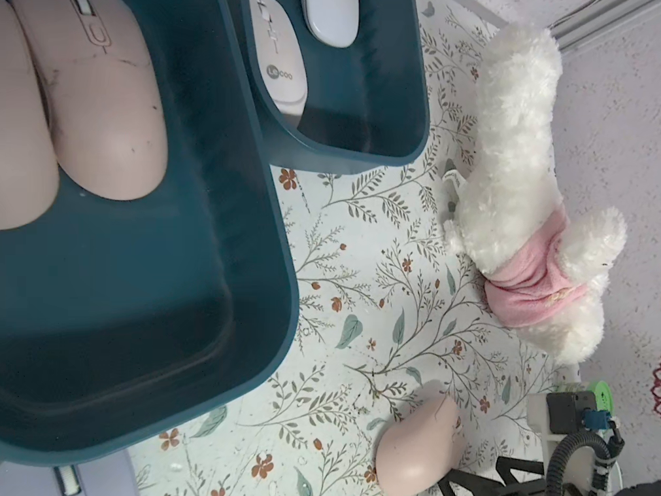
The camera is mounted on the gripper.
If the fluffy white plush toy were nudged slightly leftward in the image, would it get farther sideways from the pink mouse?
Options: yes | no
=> no
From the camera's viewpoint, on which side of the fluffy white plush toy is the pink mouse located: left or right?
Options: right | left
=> left
